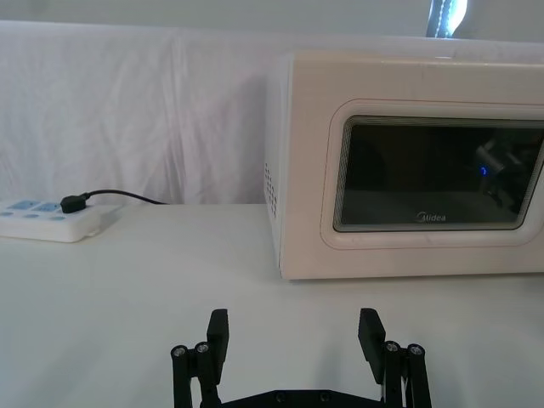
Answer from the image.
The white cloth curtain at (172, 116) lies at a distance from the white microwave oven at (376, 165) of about 43 cm.
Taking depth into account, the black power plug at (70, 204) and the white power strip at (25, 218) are 6 cm apart.
